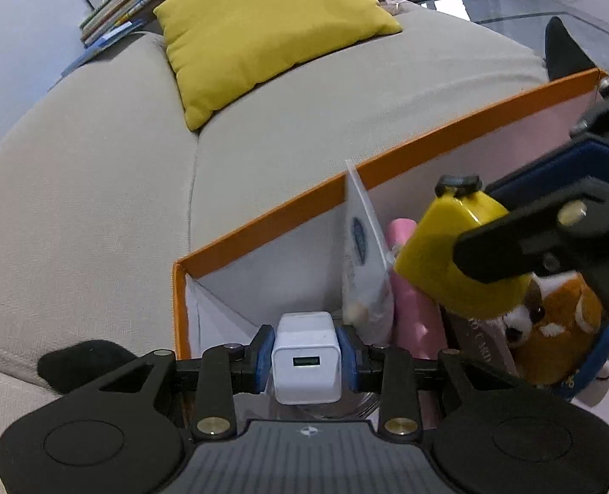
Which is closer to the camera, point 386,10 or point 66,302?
point 66,302

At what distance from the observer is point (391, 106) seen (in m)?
0.347

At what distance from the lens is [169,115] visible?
1.682 feet

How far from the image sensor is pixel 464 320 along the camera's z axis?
0.439 feet

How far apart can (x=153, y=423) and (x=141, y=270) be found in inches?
11.30

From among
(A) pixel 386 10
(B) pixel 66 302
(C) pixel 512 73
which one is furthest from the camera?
(A) pixel 386 10

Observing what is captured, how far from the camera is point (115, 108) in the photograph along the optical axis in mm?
408

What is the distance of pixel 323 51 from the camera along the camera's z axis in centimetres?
49.0

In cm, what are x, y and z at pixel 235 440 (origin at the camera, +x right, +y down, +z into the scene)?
(-1.4, 3.9, 5.5)

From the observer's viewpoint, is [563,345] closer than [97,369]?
Yes

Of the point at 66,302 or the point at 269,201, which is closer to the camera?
the point at 66,302

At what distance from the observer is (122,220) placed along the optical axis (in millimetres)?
319

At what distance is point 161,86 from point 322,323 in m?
0.615

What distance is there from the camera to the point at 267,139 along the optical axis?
0.419 meters

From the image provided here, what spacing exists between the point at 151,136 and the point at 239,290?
0.390 m

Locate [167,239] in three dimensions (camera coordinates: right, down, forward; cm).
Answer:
(-16.7, -1.0, 36.3)

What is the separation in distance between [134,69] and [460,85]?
1.931ft

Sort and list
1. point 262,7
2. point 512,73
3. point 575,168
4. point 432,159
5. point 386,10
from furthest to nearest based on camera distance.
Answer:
point 386,10, point 262,7, point 512,73, point 432,159, point 575,168

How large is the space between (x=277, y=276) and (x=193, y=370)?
0.093 m

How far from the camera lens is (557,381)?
11.0cm

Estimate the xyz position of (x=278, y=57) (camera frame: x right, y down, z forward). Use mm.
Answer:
(-48, -336, 492)

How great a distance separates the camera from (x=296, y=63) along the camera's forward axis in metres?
0.507

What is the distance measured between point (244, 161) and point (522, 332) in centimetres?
38.1
